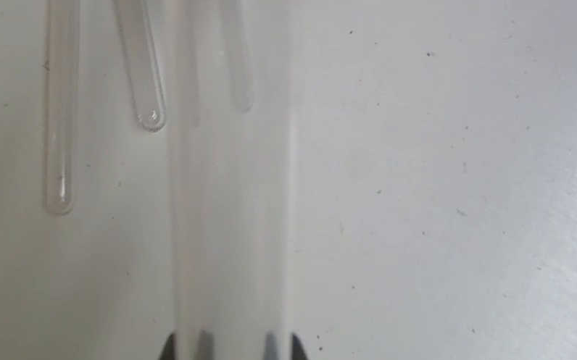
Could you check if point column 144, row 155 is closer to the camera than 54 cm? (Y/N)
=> Y
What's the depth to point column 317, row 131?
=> 22.4 cm
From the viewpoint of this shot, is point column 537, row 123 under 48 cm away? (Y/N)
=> Y
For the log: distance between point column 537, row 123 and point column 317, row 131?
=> 9.2 cm
